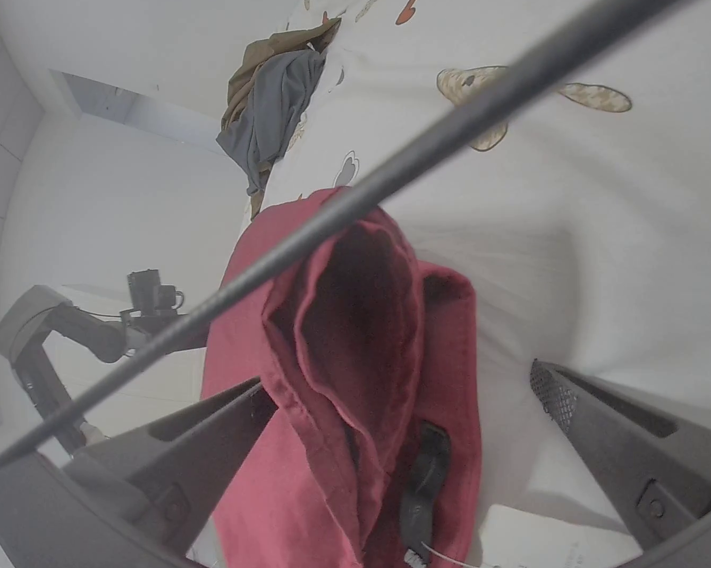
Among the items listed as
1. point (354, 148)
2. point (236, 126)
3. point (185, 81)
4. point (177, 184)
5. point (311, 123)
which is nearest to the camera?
point (354, 148)

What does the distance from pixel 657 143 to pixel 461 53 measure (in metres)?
0.116

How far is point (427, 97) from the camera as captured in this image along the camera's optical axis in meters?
0.128

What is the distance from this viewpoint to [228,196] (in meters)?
2.791

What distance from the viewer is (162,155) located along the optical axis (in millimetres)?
2440

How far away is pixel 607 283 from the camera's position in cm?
5.1

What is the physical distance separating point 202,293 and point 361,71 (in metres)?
2.751

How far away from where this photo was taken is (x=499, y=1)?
84 millimetres

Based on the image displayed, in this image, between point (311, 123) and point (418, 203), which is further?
point (311, 123)

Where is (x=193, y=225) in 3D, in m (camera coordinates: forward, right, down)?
(2.593, -1.647, -0.530)

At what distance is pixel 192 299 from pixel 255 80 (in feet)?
8.220

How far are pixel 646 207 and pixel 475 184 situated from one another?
6.2 centimetres

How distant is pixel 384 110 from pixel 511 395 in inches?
7.52

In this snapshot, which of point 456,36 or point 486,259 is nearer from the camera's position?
point 486,259

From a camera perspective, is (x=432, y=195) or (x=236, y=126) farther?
(x=236, y=126)

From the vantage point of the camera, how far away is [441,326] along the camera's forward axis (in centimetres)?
9.1

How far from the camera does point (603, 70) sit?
1.84 inches

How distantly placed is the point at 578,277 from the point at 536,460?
54 millimetres

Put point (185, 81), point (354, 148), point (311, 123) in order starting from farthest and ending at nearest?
point (185, 81) → point (311, 123) → point (354, 148)

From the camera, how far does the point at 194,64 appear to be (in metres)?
1.276

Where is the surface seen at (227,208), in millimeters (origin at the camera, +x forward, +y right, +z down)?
(2778, -1378, -745)

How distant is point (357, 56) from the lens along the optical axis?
0.260 m

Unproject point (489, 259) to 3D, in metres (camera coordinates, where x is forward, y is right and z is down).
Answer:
(0.085, 0.045, -0.008)
